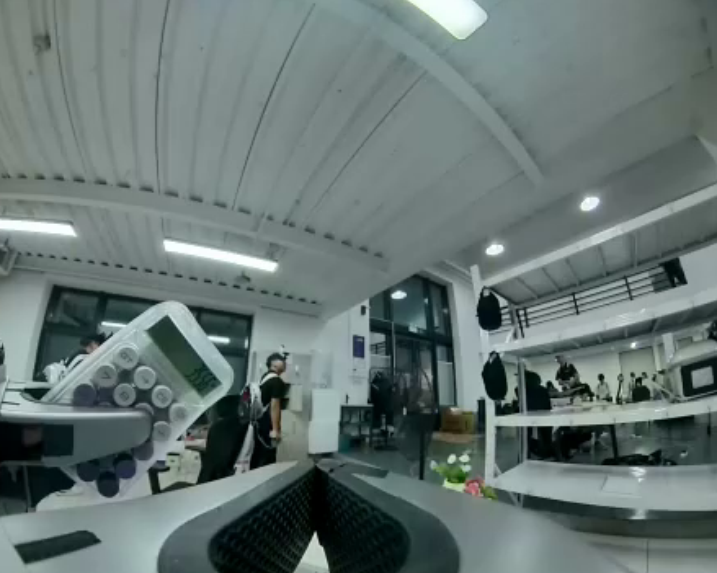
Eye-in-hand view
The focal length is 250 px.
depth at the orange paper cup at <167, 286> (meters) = Orange paper cup not visible
lens-to-point <343, 373> distance (meters) = 4.39
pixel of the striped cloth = Striped cloth not visible
